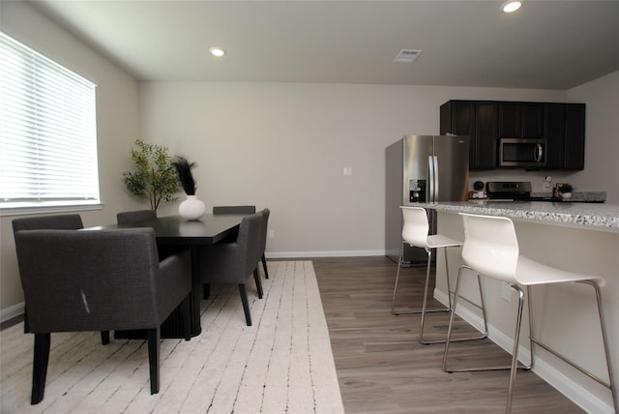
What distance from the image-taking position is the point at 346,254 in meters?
3.88

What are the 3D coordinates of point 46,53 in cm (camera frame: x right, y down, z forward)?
(-237, -139, 229)

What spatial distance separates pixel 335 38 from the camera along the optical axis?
262 centimetres

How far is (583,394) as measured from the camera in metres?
1.12

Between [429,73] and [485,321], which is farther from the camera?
[429,73]

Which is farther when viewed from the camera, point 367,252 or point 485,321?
point 367,252

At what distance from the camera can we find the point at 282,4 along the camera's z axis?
7.02ft

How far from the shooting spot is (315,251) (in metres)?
3.87

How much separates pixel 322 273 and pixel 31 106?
10.4 ft

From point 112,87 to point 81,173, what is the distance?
47.0 inches

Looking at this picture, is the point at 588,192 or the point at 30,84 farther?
the point at 588,192

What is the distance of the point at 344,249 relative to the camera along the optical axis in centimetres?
389

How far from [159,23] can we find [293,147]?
2.01m

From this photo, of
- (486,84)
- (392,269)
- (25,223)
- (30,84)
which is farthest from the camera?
(486,84)

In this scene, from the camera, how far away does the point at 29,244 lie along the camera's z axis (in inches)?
40.4

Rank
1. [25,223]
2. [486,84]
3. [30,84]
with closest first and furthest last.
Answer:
[25,223] < [30,84] < [486,84]

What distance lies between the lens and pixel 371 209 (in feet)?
12.7

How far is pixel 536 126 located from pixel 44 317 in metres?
5.40

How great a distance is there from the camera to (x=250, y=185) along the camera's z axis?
378cm

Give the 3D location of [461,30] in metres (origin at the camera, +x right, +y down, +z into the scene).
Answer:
(1.50, -1.74, 2.50)

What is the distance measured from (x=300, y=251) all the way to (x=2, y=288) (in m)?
2.93

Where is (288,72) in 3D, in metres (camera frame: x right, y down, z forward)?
(-0.28, -1.80, 3.39)

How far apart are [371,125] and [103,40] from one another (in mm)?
3362
